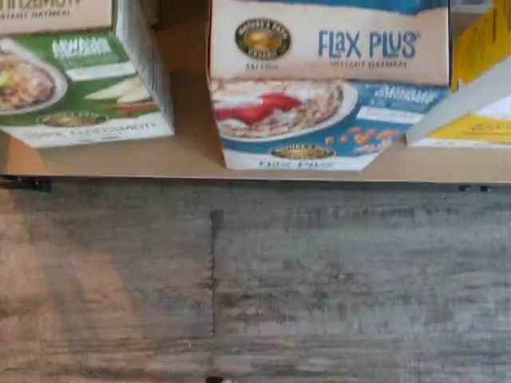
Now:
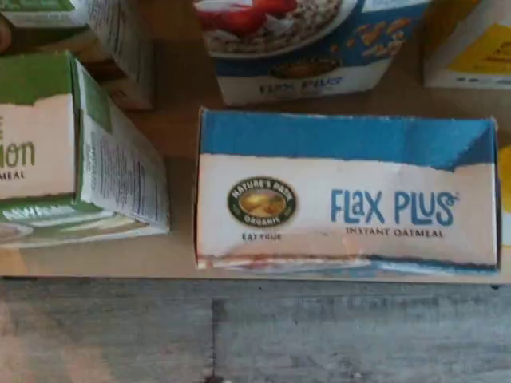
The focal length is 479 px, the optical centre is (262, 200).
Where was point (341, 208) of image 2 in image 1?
[326, 46]
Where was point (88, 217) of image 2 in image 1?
[115, 70]
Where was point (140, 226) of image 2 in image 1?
[152, 109]
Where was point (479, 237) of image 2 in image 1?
[435, 65]
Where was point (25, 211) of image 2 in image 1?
[71, 43]
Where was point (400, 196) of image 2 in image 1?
[374, 36]
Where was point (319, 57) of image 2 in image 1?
out of view
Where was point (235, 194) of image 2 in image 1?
[241, 31]
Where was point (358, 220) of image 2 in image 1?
[340, 55]
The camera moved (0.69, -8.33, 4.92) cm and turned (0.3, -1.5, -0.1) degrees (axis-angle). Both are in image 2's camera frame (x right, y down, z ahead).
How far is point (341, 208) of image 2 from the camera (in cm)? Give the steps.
Same point in image 1: (326, 46)
Lens distortion: small
With the camera's turn undone = (326, 46) rotated by (-0.3, 1.5, 0.1) degrees = (339, 48)
Parallax in y = 48 - 208 = -160 px
Pixels from centre = 48 - 200 = -152 px
Depth = (focal length * move down - pixels from centre * move ahead) / parallax = (479 * (-8.33) - (-152) * 4.92) / (-160) = (-3990.07 - (-747.84)) / (-160) = -3242.23 / (-160) = 20.3 cm
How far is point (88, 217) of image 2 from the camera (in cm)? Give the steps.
Same point in image 1: (115, 70)
Lens distortion: small
With the camera's turn undone = (115, 70) rotated by (-0.3, 1.5, 0.1) degrees = (129, 73)
Parallax in y = 73 - 217 = -144 px
Pixels from centre = 73 - 200 = -127 px
Depth = (focal length * move down - pixels from centre * move ahead) / parallax = (479 * (-8.33) - (-127) * 4.92) / (-144) = (-3990.07 - (-624.84)) / (-144) = -3365.23 / (-144) = 23.4 cm
